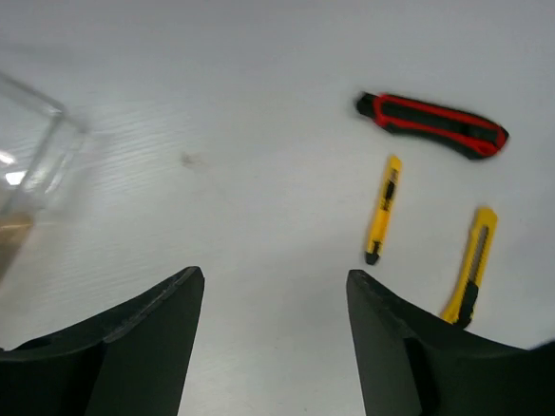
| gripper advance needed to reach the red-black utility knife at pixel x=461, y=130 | 20.9 centimeters |
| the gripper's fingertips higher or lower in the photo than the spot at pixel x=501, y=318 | Higher |
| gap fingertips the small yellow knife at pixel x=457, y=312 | 27.8 centimeters |
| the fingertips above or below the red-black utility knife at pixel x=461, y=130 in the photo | Below |
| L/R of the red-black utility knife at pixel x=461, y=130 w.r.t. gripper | Right |
